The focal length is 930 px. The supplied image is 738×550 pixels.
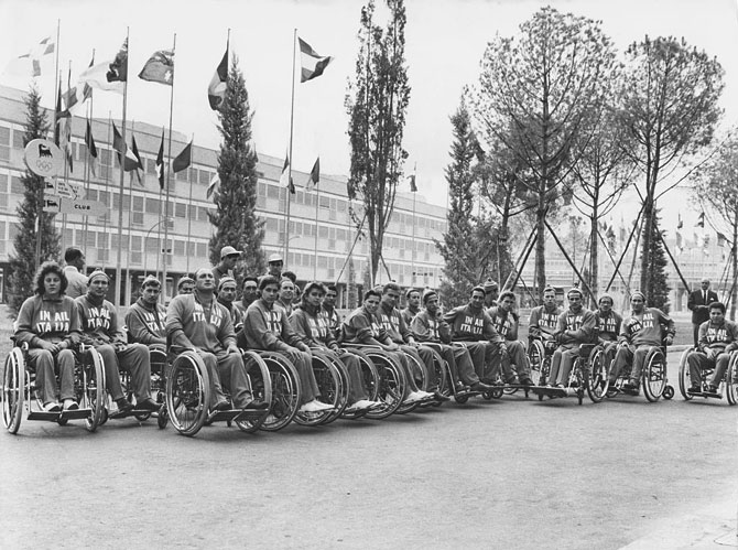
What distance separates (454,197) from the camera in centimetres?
4331

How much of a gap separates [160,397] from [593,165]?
77.1 ft

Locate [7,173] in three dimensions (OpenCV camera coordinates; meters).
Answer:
(-14.46, -4.05, 37.22)

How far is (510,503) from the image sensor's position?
586 centimetres

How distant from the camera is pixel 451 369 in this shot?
37.3 ft

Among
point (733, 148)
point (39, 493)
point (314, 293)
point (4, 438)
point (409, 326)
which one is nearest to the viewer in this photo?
point (39, 493)

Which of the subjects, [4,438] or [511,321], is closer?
[4,438]

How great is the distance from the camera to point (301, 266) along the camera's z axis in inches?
2301

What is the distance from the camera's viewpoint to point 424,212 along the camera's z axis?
67.4 meters

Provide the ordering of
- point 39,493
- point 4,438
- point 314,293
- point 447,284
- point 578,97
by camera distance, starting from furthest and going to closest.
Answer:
1. point 447,284
2. point 578,97
3. point 314,293
4. point 4,438
5. point 39,493

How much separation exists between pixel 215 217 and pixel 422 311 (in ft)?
92.0

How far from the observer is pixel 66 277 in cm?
961

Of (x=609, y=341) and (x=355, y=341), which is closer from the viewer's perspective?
(x=355, y=341)

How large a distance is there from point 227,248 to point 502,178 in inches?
782

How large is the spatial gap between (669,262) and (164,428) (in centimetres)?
7016

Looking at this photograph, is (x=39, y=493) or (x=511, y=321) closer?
(x=39, y=493)

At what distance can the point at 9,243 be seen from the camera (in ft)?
126

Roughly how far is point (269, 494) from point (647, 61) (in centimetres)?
2041

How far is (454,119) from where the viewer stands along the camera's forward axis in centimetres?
3984

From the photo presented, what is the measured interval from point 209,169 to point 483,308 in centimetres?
3945

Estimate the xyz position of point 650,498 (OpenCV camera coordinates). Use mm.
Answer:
(1843, 1464, 6098)

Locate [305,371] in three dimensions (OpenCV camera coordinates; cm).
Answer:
(-61, 93, 895)

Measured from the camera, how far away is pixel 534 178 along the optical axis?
24672mm
